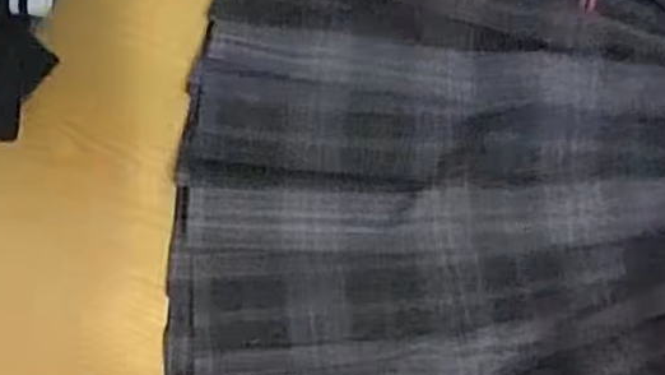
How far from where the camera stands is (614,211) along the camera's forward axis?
0.540 m

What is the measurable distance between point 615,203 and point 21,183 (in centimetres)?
39.5

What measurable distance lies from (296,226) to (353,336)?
0.079 metres

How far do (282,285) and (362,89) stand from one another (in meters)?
0.142

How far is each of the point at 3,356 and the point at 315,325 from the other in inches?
8.19

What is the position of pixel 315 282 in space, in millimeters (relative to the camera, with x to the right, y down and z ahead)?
(-11, 60, 548)

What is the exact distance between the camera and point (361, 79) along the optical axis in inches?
22.39

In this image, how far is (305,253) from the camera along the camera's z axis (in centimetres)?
55.1

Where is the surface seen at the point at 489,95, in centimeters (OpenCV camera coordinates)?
(10.9, -6.5, 57.0)

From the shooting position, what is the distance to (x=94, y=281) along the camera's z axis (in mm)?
573

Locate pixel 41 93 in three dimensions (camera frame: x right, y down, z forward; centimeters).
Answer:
(-19.9, -6.5, 55.8)

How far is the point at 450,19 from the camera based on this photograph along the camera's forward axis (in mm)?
574

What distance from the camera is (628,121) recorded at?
561 millimetres

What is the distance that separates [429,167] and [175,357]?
0.680ft

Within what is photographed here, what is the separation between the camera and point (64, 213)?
1.867 ft

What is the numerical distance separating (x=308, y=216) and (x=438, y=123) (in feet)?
0.359

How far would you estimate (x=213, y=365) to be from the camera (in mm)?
533

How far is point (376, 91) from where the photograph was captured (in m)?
0.570
